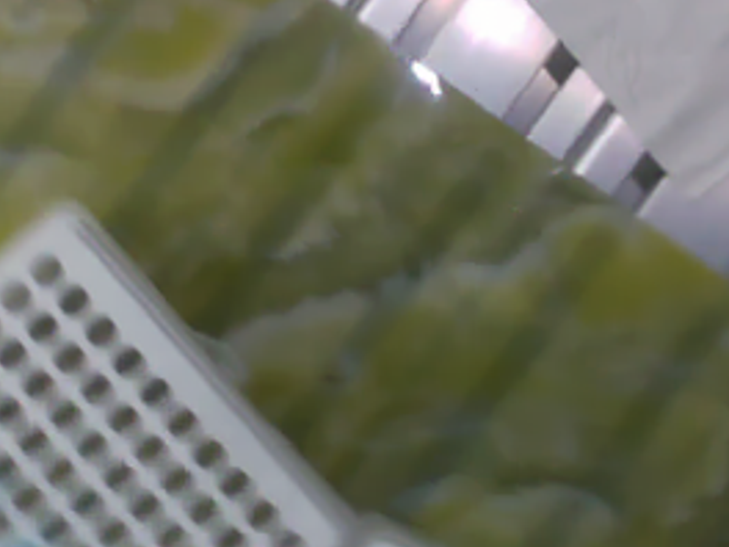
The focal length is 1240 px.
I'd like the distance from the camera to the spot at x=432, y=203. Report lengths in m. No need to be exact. 0.37 metres
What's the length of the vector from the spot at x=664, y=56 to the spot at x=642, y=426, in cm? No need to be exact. 11 centimetres
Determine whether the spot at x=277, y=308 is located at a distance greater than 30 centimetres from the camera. Yes
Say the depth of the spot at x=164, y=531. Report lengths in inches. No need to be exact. 12 inches
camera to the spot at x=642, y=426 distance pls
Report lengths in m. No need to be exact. 0.37 metres
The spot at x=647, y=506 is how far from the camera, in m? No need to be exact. 0.37 metres
